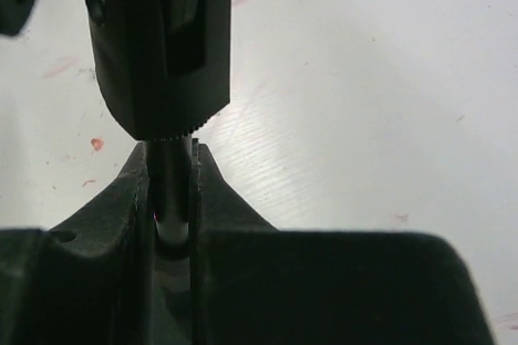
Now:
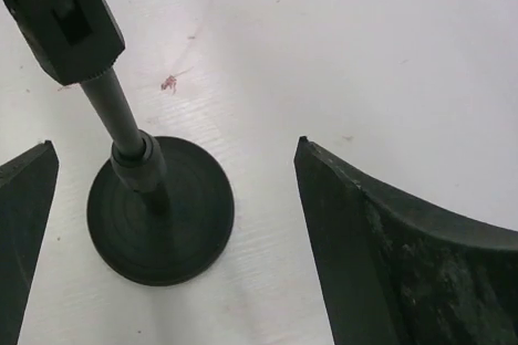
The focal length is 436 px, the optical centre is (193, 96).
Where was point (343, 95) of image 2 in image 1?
[393, 165]
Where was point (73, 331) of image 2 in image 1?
out of view
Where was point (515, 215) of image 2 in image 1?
out of view
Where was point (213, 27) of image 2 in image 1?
[239, 99]
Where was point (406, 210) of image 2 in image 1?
on the gripper
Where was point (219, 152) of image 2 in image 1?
hidden
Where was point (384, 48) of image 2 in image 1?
[436, 103]
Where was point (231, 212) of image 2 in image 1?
hidden
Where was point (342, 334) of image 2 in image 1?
on the gripper
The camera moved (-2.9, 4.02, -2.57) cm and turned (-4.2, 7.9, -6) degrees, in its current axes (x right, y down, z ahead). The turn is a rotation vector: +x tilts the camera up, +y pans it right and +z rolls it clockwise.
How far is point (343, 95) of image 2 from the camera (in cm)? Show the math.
Same point in image 1: (393, 165)
Lens distortion: small
With the camera's turn undone = (393, 165) rotated by (4.2, -7.9, 6) degrees = (317, 146)
Parallax in y = 146 - 95 = 51 px
Pixels from centre = 146 - 96 = 50 px
Depth = (focal length * move down - pixels from centre * move ahead) / parallax = (436 * 4.02 - 50 * (-2.57)) / 51 = (1752.72 - (-128.5)) / 51 = 1881.22 / 51 = 36.9 cm
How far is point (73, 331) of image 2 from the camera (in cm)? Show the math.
Same point in image 1: out of view, so can't triangulate
Depth ~ 29.7 cm
